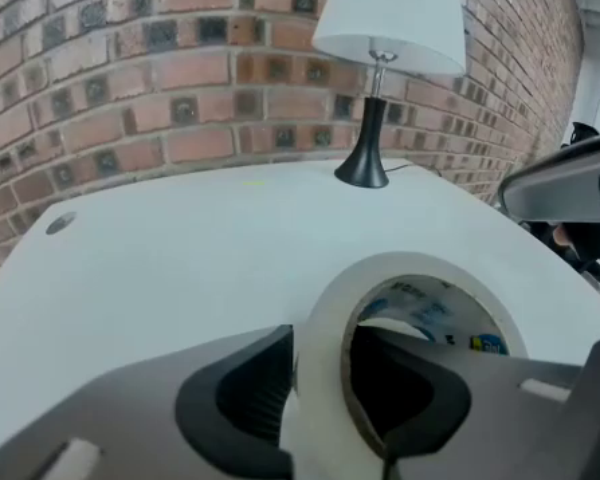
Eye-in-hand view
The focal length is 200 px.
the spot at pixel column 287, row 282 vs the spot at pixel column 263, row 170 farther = the spot at pixel column 263, row 170
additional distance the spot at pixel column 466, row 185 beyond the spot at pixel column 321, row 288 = 49.6 centimetres
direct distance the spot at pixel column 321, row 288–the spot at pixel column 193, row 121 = 32.0 centimetres
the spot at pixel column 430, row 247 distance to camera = 20.1 centimetres
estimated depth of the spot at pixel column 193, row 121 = 27.9 centimetres
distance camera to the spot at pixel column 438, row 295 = 9.9 centimetres
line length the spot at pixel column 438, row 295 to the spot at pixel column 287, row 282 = 11.1 centimetres
